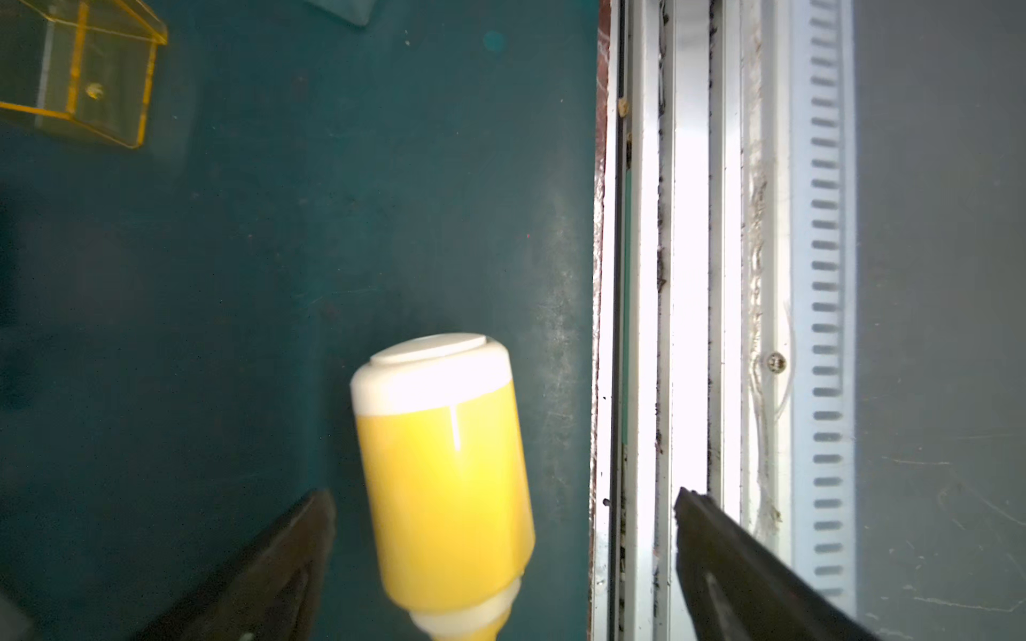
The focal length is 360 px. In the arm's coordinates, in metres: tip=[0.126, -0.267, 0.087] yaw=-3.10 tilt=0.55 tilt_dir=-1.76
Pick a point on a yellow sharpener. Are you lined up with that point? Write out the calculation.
Yellow sharpener: pixel (444, 471)
Where the gripper would land: (506, 507)
Offset right in the image ≈ -0.017 m
Offset up in the image ≈ 0.012 m
Image right, in the arm's axes = (cos(yaw), sin(yaw)) = (cos(-3.10), sin(-3.10)) = (-0.999, -0.042)
Image up, in the arm's axes = (-sin(yaw), cos(yaw)) = (0.042, -0.999)
Move = offset right × image right + offset up × image up = -0.017 × (-0.999, -0.042) + 0.012 × (0.042, -0.999) = (0.017, -0.011) m
Goal = tip + move = (0.126, -0.267) + (0.017, -0.011) = (0.143, -0.278) m
Length of the move = √(0.017² + (-0.011)²) = 0.02025 m
Lined up (within 0.02 m)? 0.02025 ≥ 0.02, so no
